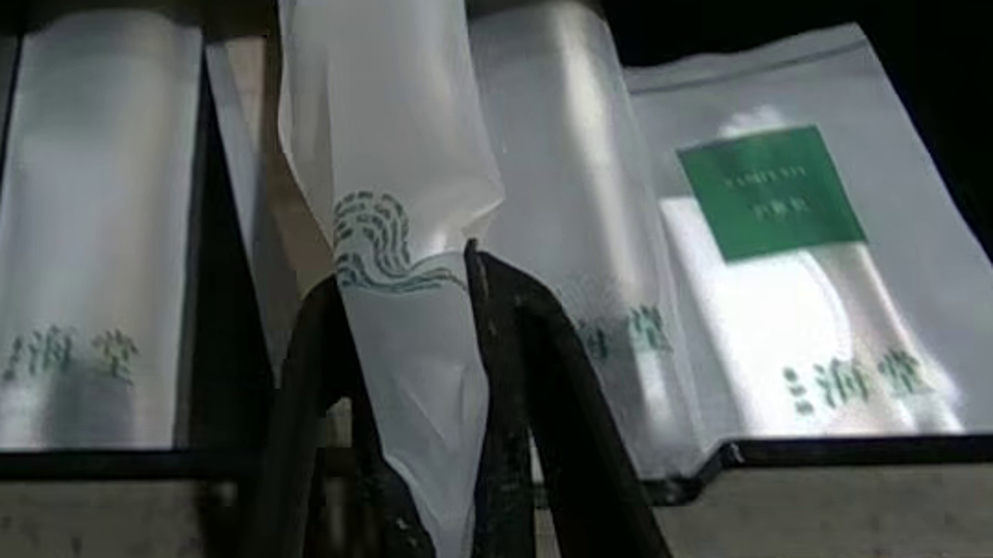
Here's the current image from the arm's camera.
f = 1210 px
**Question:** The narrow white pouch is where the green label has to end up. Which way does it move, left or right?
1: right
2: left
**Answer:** 2

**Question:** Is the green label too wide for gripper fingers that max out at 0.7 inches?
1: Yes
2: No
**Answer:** 1

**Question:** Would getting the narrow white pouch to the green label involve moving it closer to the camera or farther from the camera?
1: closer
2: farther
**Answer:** 2

